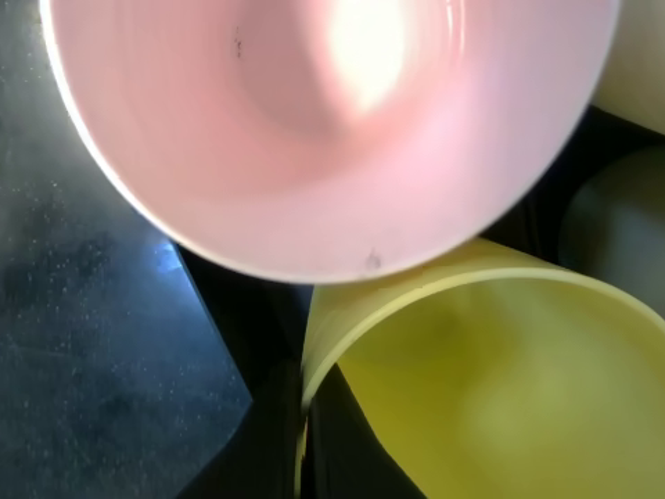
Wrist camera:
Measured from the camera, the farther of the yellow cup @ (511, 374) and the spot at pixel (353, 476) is the yellow cup @ (511, 374).
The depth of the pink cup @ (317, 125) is 13.5 cm.
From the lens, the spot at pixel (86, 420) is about 18.1 cm away.
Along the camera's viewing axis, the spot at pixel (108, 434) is 18.4 cm out.
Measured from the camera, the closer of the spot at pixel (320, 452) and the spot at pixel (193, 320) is the spot at pixel (320, 452).
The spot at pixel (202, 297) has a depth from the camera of 16.1 cm.
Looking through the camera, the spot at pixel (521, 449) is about 12.9 cm away.
